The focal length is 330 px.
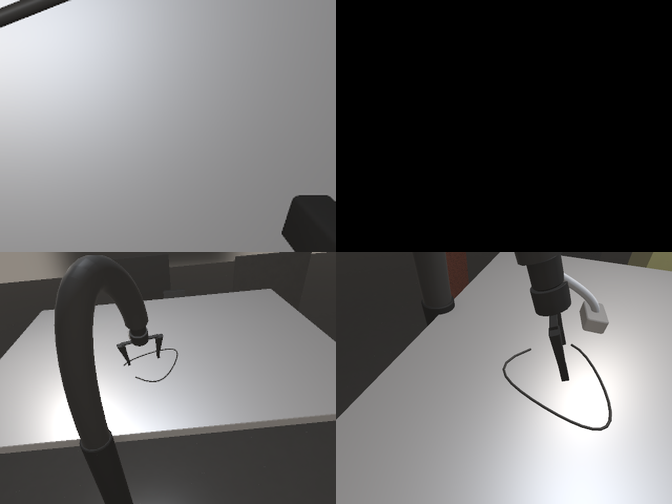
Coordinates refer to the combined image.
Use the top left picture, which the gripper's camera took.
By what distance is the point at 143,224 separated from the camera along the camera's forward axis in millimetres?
115

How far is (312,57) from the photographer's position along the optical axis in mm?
129

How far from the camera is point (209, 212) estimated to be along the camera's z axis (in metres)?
0.121

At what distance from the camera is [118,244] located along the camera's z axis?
0.113m

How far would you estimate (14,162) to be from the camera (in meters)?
0.102

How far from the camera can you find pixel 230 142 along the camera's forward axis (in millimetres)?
123

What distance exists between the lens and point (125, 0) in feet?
0.364
